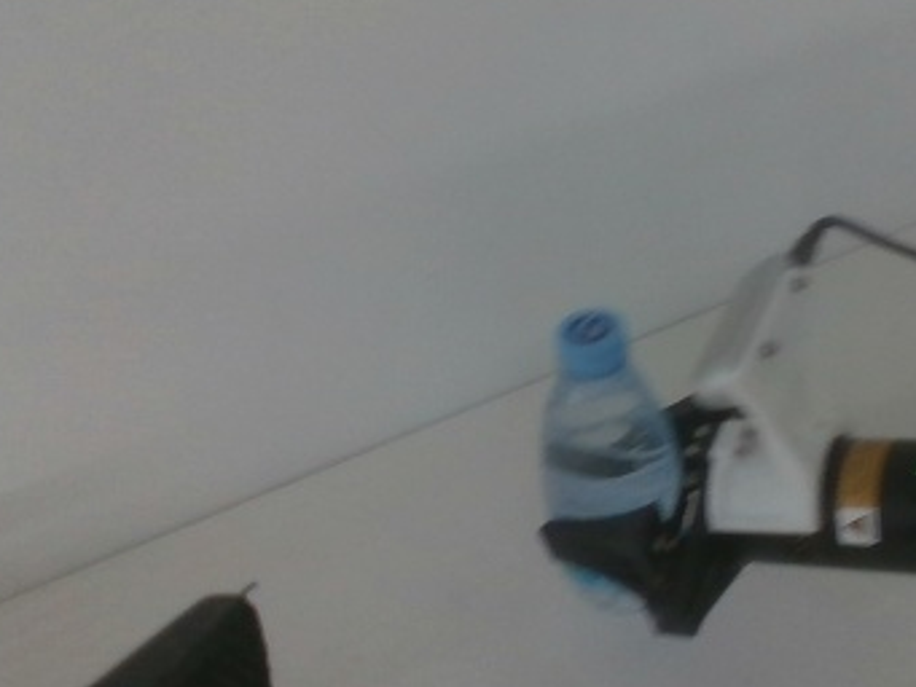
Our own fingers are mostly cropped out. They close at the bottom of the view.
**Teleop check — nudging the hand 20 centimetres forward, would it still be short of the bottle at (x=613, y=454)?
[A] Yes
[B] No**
A

